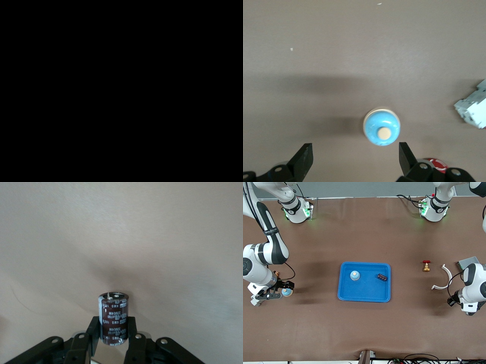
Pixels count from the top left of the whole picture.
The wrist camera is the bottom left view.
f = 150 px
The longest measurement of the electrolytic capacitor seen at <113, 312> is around 5.1 cm.
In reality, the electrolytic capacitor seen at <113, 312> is 2.7 cm wide.
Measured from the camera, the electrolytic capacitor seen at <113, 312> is 13.5 cm away.
